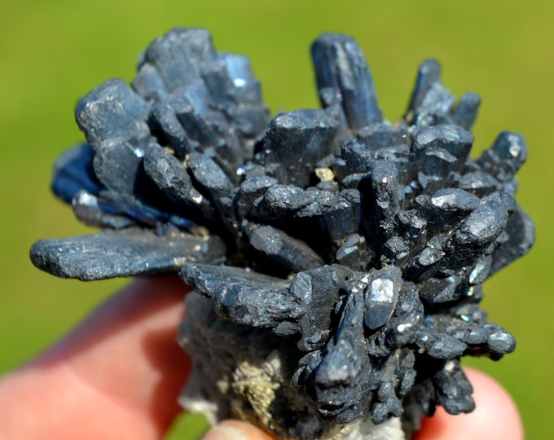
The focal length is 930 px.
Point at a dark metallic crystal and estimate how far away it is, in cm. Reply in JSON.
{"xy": [304, 217], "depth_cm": 12.1}
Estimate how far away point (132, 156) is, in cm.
13.3
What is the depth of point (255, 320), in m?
0.116
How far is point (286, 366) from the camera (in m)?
0.128
